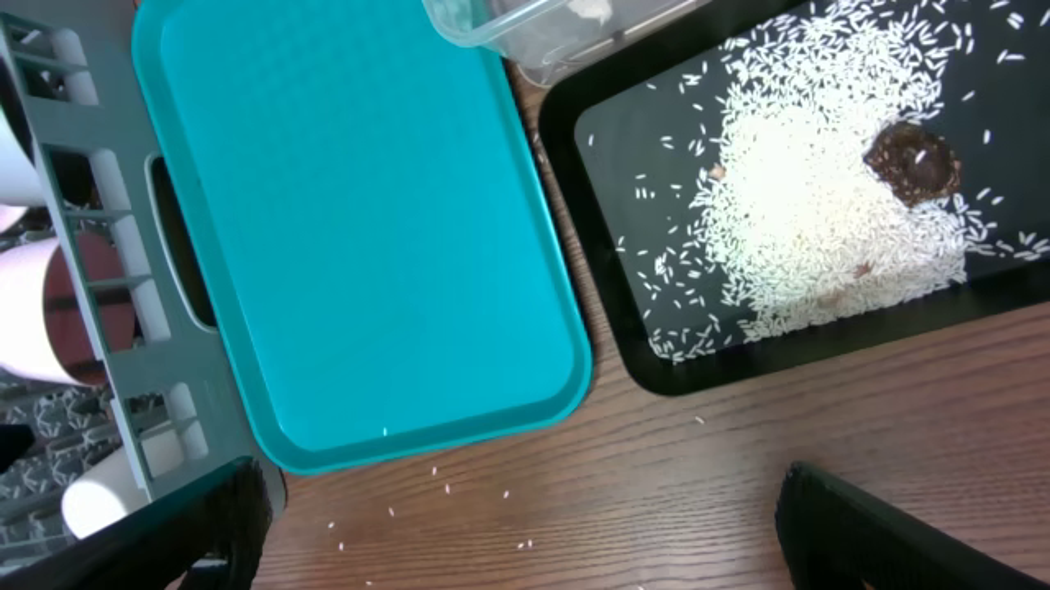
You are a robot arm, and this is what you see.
Relative to the brown food scrap at [913, 161], the teal tray at [345, 145] is, in the camera's directions, 12.5 inches left, 1.8 inches up and 5.6 inches forward.
In the frame, the black tray at [1008, 285] relative to the teal tray at [345, 145] is on the right.
In terms of distance from the viewer, the black tray at [1008, 285] is, compared with the teal tray at [345, 145], closer.
The vertical direction in the picture that takes the black tray at [1008, 285] to the brown food scrap at [913, 161] is up.
